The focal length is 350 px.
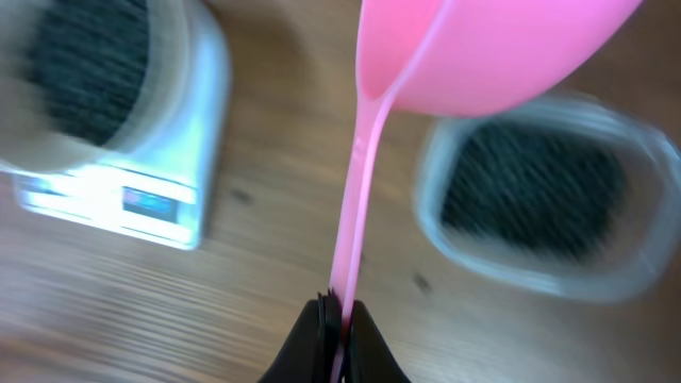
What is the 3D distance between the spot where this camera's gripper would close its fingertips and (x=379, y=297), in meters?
0.238

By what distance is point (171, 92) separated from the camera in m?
0.252

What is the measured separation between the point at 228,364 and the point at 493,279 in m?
0.269

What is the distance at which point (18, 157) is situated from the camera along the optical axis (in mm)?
221

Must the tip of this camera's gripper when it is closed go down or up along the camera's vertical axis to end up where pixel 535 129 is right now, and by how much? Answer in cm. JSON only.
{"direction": "up", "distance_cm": 7.8}

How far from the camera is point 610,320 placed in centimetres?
31.0

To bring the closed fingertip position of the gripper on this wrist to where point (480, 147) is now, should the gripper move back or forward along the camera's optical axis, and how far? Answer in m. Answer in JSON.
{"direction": "forward", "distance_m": 0.152}

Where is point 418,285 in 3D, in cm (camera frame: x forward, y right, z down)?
(31.6, 7.5, 8.7)

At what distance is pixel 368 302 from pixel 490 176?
15.8cm

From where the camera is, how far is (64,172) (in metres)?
0.219

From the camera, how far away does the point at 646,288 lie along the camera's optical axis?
0.303 m

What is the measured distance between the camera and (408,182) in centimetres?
30.1

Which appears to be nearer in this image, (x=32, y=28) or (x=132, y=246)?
(x=32, y=28)

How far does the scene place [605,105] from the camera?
28.0cm

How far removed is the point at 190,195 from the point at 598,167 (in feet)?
1.045

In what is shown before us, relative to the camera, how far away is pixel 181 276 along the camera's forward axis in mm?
330

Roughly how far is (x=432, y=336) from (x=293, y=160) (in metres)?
0.210

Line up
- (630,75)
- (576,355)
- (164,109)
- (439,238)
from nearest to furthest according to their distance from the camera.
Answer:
(439,238)
(164,109)
(630,75)
(576,355)

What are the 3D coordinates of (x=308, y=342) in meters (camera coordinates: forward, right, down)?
(0.068, -0.006, 0.030)

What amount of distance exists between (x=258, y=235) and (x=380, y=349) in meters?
0.266

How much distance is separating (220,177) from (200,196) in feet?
0.089

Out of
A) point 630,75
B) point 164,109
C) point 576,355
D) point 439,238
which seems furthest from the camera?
point 576,355

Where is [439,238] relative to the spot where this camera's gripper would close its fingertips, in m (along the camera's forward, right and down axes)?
(0.138, 0.070, -0.003)

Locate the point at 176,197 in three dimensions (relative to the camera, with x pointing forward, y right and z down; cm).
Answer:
(29.5, -13.8, 0.5)

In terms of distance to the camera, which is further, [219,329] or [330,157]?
[219,329]

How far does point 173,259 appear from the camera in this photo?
0.328 meters
